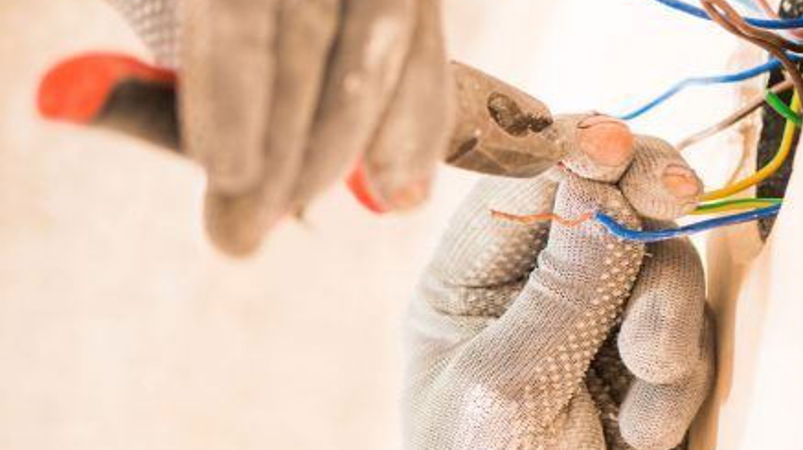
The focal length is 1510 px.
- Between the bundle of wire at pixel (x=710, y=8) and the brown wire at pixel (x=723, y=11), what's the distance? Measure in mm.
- The brown wire at pixel (x=723, y=11) lies at a distance from the bundle of wire at pixel (x=710, y=8) of about 20 mm.
